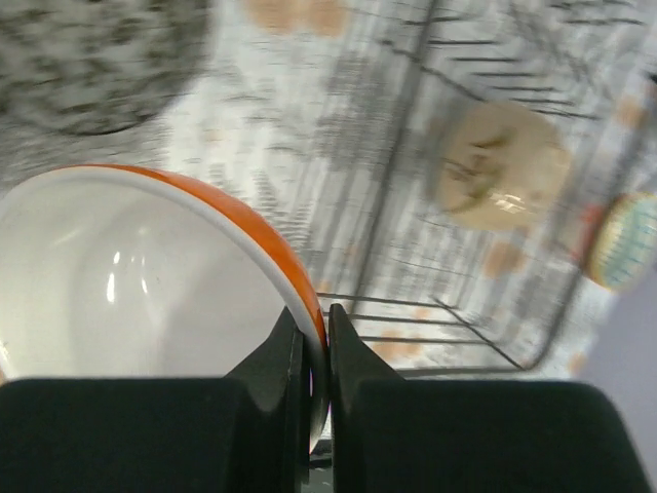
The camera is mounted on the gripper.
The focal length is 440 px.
The surface at (83, 459) is how far from the camera in mm?
about 30mm
Ranking the surface at (146, 320) and the surface at (435, 213) by distance from the camera, which comes out farther?
the surface at (435, 213)
Compute the norm of the vector from the surface at (435, 213) to the surface at (146, 320). In mm, please.
about 324mm
